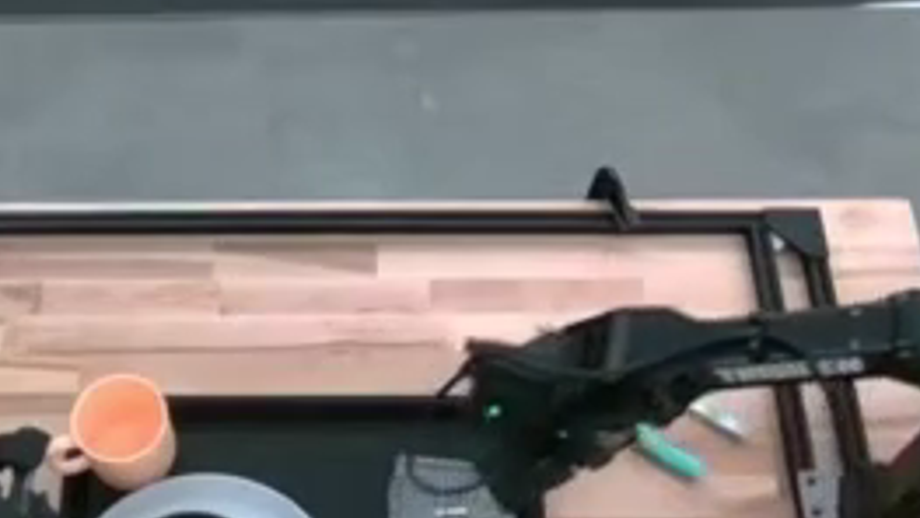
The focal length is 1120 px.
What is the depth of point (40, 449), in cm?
91.7
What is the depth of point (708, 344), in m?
0.75
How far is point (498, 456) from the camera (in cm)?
94.0
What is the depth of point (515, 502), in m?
0.93
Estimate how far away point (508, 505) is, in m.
0.93
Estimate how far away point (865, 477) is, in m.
0.91
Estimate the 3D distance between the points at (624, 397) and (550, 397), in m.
0.07
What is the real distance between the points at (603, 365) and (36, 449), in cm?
45.7
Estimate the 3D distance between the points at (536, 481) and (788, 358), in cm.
26.8
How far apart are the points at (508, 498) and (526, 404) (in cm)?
11.8
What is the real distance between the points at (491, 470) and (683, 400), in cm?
20.5
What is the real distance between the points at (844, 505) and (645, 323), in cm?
29.5
